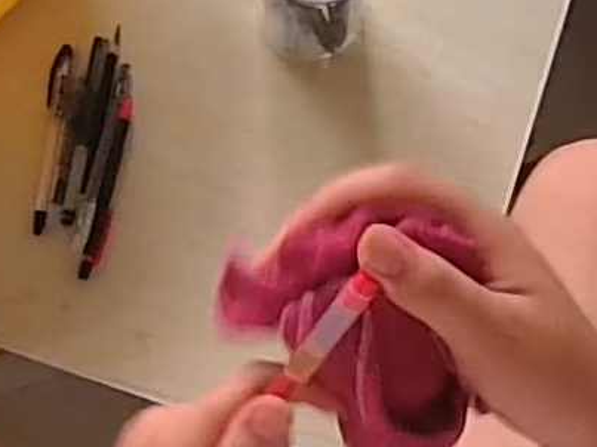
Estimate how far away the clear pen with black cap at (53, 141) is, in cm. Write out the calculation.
Edges: (66, 43), (45, 233)
True size ≈ 14.2 cm
Size in pixels = √((66 - 45)² + (233 - 43)²) = 191 px
Focal length ≈ 850 px
Depth = focal length × true size / size in pixels = 850 × 14.2 / 191 = 63.2 cm
